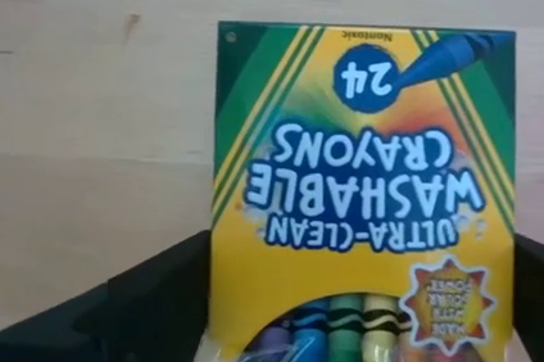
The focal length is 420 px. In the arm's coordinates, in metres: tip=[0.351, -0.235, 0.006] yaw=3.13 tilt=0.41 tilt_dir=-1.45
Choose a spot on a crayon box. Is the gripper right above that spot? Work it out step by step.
Crayon box: pixel (361, 206)
Where the gripper would land: (359, 251)
Gap right in the picture ≈ 0.000 m
Gap up in the picture ≈ 0.012 m
Picture right, in the arm's axes = (cos(yaw), sin(yaw)) = (cos(3.13), sin(3.13)) = (-1.000, 0.012)
Picture up, in the arm's axes = (-sin(yaw), cos(yaw)) = (-0.012, -1.000)
Move = gap right · picture right + gap up · picture up = 0.000 · (-1.000, 0.012) + 0.012 · (-0.012, -1.000) = (0.000, -0.012) m
Goal = tip + move = (0.351, -0.235) + (0.000, -0.012) = (0.351, -0.247) m
Distance to move = √(0.000² + (-0.012)²) = 0.012 m
Lined up (within 0.02 m)? 0.012 < 0.02, so yes
